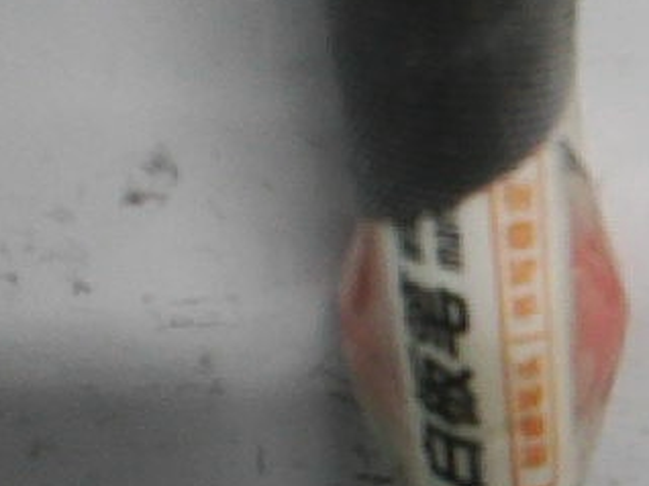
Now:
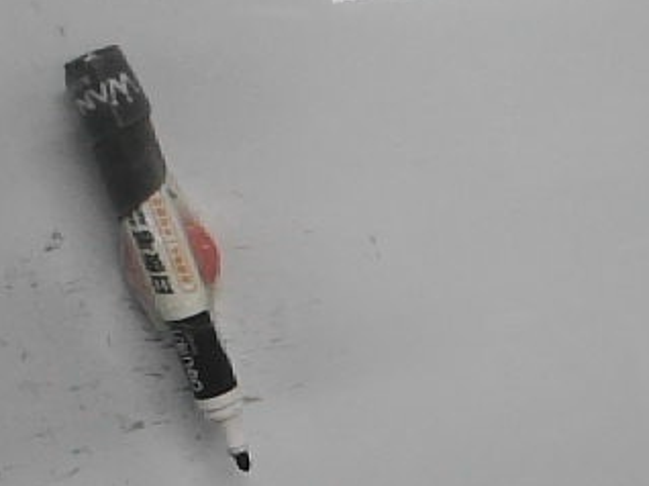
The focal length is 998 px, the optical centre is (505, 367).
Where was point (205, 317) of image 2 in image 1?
out of view
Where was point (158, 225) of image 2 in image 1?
[499, 281]
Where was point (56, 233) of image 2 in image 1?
[158, 163]
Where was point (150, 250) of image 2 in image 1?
[446, 353]
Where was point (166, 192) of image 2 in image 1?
[555, 160]
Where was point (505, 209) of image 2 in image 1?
out of view
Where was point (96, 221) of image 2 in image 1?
[287, 152]
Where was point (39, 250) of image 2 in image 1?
[104, 201]
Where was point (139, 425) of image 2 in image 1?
out of view
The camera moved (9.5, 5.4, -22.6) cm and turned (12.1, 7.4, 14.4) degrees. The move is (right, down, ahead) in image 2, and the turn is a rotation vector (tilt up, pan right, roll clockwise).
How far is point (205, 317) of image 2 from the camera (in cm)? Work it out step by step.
Same point in image 1: out of view, so can't triangulate
Depth ≈ 31.9 cm
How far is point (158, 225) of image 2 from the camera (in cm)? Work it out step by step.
Same point in image 1: (499, 281)
Lens distortion: small
With the camera's turn undone = (499, 281) rotated by (-12.1, -7.4, -14.4) degrees = (375, 512)
Disparity in y = 512 - 225 = 287 px
Pixels from centre = 512 - 367 = 145 px
Depth = (focal length · move down - pixels from centre · move ahead) / disparity = (998 · 5.4 - 145 · (-22.6)) / 287 = (5389.2 - (-3277)) / 287 = 8666.2 / 287 = 30.2 cm
